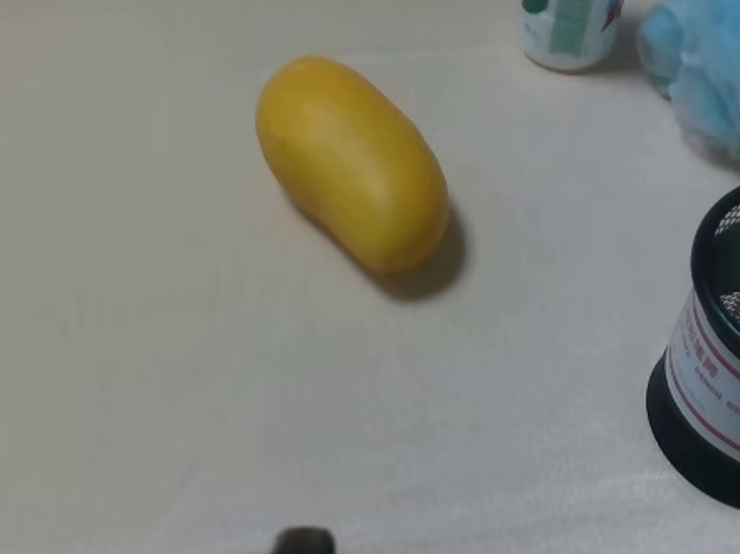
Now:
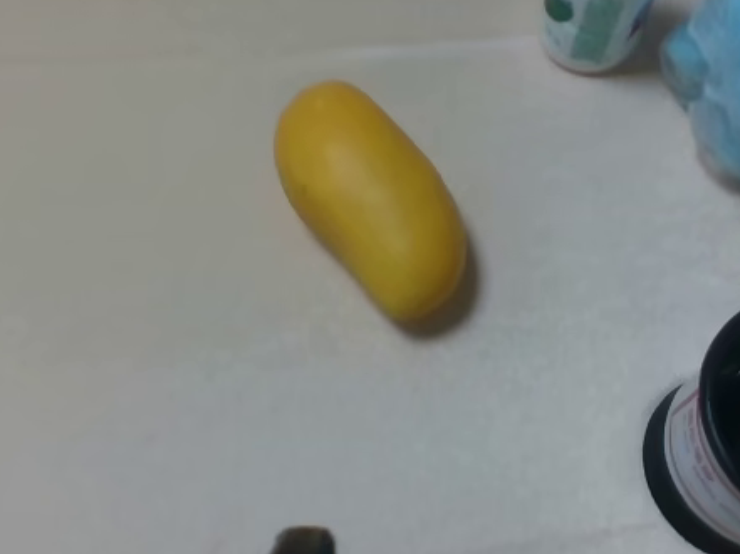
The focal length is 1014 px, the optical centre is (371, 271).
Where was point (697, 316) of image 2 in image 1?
hidden
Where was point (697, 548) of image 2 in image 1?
[709, 496]
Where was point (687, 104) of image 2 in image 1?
[667, 91]
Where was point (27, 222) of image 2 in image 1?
[6, 203]
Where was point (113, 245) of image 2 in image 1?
[91, 222]
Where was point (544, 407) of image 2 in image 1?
[536, 362]
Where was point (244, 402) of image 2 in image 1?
[218, 362]
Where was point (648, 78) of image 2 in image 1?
[628, 74]
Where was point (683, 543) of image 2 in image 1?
[693, 490]
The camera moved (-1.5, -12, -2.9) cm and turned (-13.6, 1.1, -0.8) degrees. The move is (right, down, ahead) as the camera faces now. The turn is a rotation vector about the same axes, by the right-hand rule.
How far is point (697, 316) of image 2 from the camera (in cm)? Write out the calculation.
Match in image 1: hidden, so can't triangulate
Depth by eye ≈ 46.0 cm
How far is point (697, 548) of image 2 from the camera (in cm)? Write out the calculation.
Match in image 1: (709, 496)
Lens distortion: small
Without the rotation = (709, 496) rotated by (13.6, -1.1, 0.8) degrees = (678, 256)
Parallax in y = 256 - 548 = -292 px
Pixels from centre = 256 - 271 = -15 px
Depth = (focal length × move down - pixels from centre × move ahead) / parallax = (1014 × (-12) - (-15) × (-2.9)) / (-292) = (-12168 - 43.5) / (-292) = -12211.5 / (-292) = 41.8 cm
